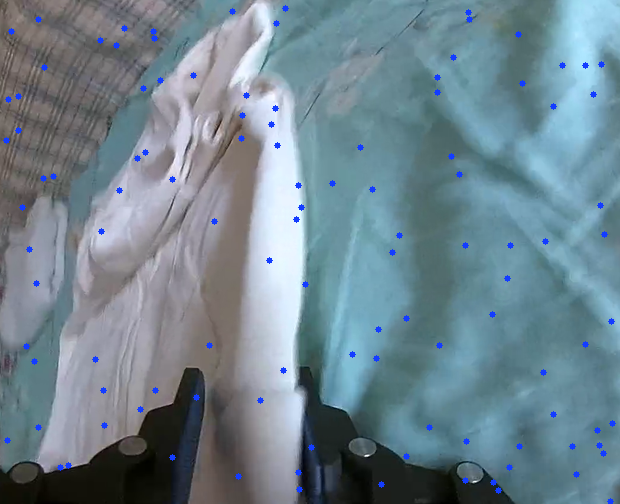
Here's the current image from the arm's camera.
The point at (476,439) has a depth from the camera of 0.083 m.
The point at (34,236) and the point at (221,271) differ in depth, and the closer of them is the point at (221,271).
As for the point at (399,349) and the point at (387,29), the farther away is the point at (387,29).
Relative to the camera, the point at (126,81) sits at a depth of 0.569 m.
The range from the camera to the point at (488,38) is 0.120 m.
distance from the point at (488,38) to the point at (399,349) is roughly 0.128 m
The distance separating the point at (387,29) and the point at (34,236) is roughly 0.883 m.
